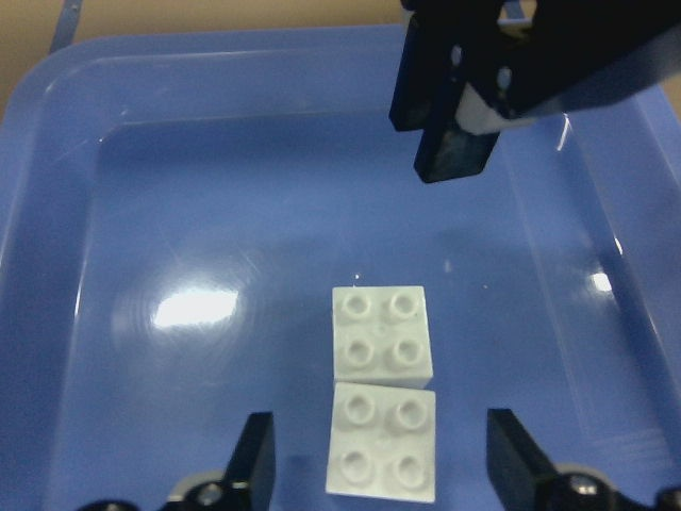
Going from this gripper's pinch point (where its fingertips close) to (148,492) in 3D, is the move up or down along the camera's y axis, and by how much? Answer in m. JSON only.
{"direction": "down", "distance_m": 0.019}

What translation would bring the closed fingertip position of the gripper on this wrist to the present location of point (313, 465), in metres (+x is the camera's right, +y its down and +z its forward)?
(-0.021, 0.012, 0.004)

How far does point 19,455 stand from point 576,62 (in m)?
0.183

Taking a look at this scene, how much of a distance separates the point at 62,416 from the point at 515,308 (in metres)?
0.167

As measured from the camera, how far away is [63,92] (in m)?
0.201

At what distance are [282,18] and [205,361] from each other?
184mm

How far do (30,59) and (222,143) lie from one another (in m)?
0.114

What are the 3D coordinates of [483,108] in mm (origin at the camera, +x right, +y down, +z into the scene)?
(33, -34, 115)

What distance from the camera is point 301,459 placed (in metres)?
0.165

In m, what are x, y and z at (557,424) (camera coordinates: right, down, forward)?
(0.074, 0.059, 0.172)

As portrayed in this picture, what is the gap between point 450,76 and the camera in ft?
0.388

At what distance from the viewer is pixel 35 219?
0.591 feet

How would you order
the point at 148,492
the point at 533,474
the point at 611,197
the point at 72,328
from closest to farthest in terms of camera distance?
1. the point at 533,474
2. the point at 148,492
3. the point at 72,328
4. the point at 611,197

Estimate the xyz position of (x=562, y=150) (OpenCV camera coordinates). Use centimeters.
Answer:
(10.0, -4.8, 22.5)

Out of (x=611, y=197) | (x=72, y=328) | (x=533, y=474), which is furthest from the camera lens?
(x=611, y=197)

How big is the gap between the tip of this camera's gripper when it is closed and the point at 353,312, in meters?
0.040

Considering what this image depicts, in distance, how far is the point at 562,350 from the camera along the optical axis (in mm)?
183

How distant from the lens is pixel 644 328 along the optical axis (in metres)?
0.188

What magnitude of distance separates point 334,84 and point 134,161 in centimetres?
9.5

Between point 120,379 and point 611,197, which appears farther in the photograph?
point 611,197

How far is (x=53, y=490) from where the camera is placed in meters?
0.159

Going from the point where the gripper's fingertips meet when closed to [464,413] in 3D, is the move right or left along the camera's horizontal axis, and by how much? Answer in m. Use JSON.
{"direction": "right", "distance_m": 0.031}

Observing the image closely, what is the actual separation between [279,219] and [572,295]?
4.75 inches

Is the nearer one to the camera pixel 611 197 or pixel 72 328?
pixel 72 328

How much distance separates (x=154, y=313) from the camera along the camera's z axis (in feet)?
0.610

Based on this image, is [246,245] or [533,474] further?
[246,245]

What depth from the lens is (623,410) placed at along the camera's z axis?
174 mm
